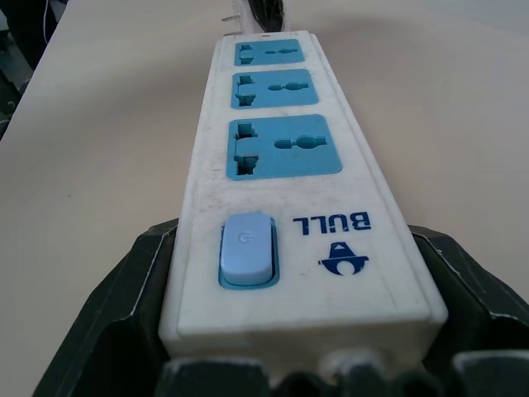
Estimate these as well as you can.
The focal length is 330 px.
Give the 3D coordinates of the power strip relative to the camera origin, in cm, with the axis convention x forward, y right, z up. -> (6.7, 0.8, -1.4)
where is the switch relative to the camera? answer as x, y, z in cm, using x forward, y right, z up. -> (6.5, -0.3, -1.3)
